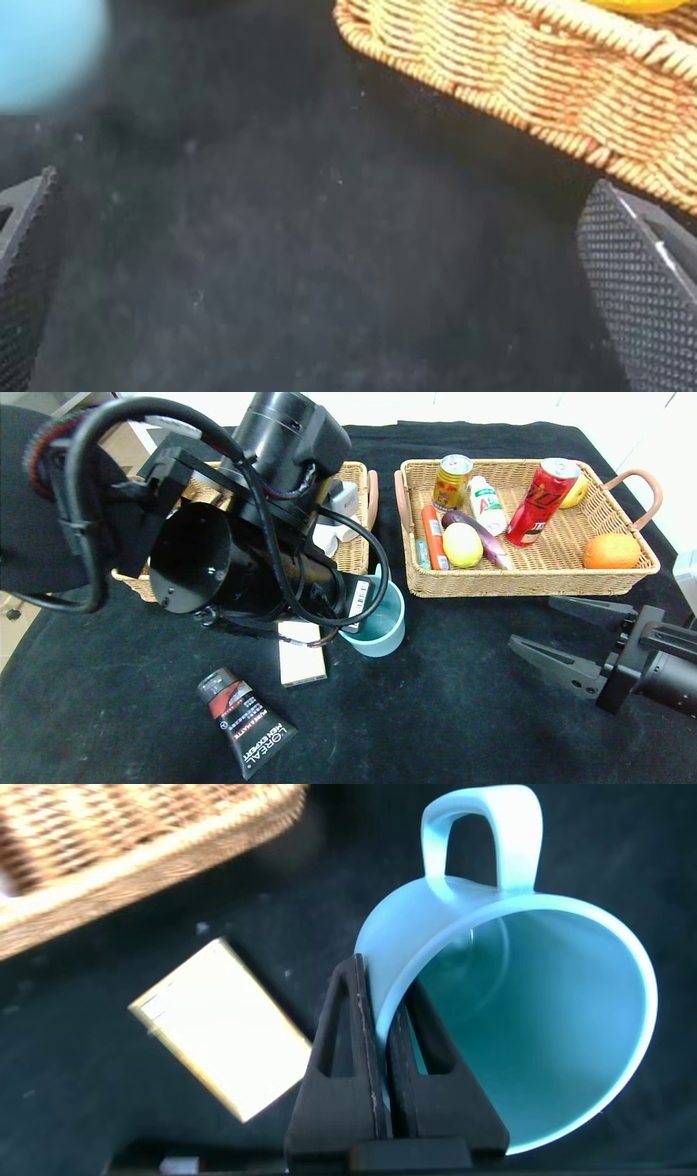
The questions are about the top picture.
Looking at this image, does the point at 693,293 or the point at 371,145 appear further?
the point at 371,145

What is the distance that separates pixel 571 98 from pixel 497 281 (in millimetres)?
65

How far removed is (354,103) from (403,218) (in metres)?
0.06

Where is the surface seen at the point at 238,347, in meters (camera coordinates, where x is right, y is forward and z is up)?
(-0.039, 0.244, -0.053)

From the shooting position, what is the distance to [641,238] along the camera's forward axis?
10.6 centimetres

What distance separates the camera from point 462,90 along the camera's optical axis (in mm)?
279

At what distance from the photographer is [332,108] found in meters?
0.29

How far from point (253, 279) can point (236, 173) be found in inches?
1.84

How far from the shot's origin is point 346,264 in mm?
256

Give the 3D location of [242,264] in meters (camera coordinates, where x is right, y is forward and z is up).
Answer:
(-0.039, 0.259, -0.025)

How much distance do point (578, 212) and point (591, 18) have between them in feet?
0.24

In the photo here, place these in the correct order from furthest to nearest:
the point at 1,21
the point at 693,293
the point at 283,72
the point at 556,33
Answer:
the point at 283,72 > the point at 556,33 > the point at 1,21 > the point at 693,293

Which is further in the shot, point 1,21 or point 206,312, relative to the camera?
point 206,312

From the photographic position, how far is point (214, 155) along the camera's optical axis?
28.3 cm

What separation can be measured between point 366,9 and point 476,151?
2.78 inches

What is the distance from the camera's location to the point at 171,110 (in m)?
0.30

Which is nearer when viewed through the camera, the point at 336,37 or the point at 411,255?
the point at 411,255

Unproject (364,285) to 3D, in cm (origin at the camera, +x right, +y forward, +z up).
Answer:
(0.5, 25.1, -3.2)

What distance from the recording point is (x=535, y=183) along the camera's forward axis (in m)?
0.27

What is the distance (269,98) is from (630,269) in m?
0.21

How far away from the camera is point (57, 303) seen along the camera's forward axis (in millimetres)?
255

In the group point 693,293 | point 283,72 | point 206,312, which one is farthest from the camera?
point 283,72

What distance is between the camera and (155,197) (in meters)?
0.28
